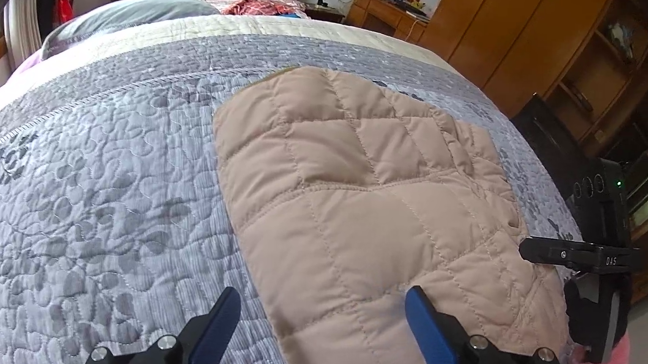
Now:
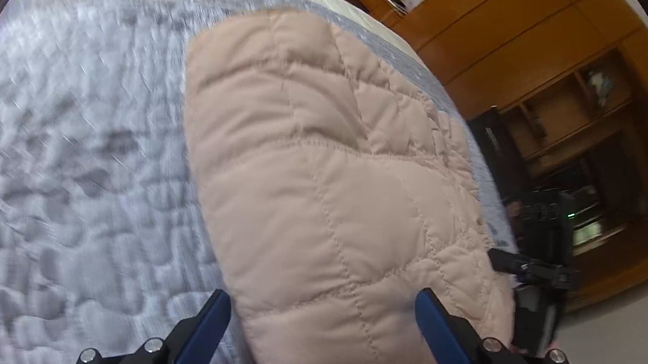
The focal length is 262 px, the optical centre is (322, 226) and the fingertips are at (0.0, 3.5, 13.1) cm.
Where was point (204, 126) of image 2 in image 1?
[234, 190]
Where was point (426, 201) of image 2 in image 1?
[435, 216]
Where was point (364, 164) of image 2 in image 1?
[366, 196]
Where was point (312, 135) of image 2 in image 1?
[313, 183]
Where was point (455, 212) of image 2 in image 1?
[476, 219]
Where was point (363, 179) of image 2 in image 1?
[363, 210]
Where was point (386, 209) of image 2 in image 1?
[384, 233]
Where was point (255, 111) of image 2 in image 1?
[267, 172]
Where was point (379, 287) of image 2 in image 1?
[381, 303]
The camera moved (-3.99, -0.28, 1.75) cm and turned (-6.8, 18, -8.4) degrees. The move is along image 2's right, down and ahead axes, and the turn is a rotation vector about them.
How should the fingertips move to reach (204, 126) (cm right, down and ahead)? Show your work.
In image 1: (234, 190)
Lens distortion: too large to triangulate
Estimated depth ~ 11.6 cm
Right of the camera ~ -6.0 cm
Down from the camera ~ -5.1 cm
Offset = (right, down, depth) - fingertips = (-6.0, -5.1, 11.6) - (0.0, 3.5, 13.1) = (-6.0, -8.6, -1.5) cm
Between the fingers? no
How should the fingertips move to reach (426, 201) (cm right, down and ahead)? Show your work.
In image 1: (435, 216)
Lens distortion: small
Corrected for the turn = (435, 216) rotated by (6.8, -18, 8.4) degrees = (350, 196)
Parallax in x = 350 - 426 = -76 px
Pixels from centre = 350 - 322 = 28 px
Depth = (focal length * move right - pixels from centre * move ahead) / parallax = (262 * (-3.99) - 28 * 1.75) / (-76) = (-1045.38 - 49) / (-76) = -1094.38 / (-76) = 14.4 cm
Right of the camera ~ 6.1 cm
Down from the camera ~ -1.5 cm
Offset = (right, down, depth) - fingertips = (6.1, -1.5, 14.4) - (0.0, 3.5, 13.1) = (6.1, -5.0, 1.3) cm
Between the fingers? no
